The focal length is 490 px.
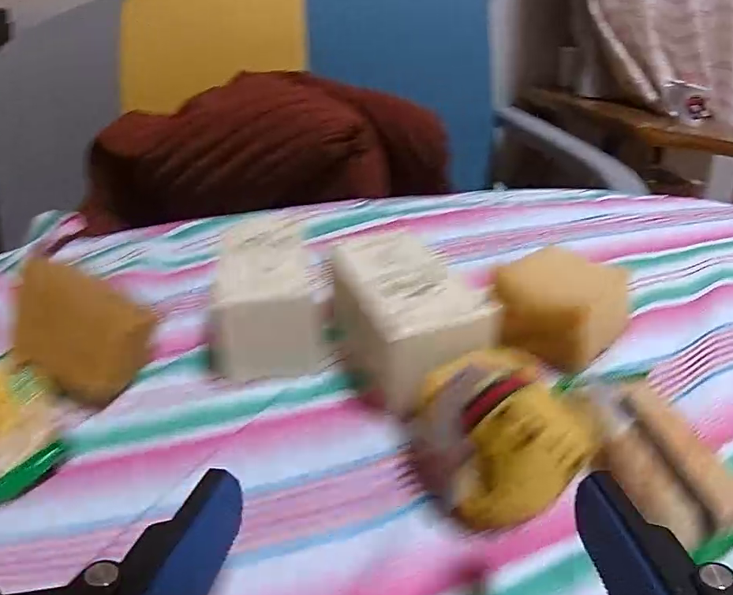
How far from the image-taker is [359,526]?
0.552 ft

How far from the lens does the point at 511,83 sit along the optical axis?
117.0cm

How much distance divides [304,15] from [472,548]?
0.935 m

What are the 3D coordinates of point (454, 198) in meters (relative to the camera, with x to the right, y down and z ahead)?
(0.080, -0.092, 0.442)

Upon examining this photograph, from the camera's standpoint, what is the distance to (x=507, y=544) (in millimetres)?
156

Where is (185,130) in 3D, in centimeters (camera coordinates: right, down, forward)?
(-23.0, -21.4, 56.2)

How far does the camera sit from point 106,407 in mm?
223

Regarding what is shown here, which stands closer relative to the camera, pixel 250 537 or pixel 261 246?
pixel 250 537

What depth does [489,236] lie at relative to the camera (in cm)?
37.5

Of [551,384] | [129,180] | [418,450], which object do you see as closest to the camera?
[418,450]

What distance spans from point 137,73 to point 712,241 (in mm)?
974

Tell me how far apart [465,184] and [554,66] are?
545mm

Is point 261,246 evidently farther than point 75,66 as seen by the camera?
No

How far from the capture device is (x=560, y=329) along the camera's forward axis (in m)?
0.226

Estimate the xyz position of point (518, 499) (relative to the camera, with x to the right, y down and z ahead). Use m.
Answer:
(0.051, 0.068, 0.149)

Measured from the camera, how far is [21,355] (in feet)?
0.700

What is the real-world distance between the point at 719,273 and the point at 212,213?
1.813 ft

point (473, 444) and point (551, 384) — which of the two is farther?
point (551, 384)

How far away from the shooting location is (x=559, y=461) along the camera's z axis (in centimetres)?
15.1

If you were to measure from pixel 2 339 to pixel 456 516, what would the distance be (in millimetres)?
310

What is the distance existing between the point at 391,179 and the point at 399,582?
0.667m

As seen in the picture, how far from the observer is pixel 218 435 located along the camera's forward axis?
210 millimetres

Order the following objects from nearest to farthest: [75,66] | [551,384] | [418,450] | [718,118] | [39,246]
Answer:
[418,450]
[551,384]
[39,246]
[75,66]
[718,118]
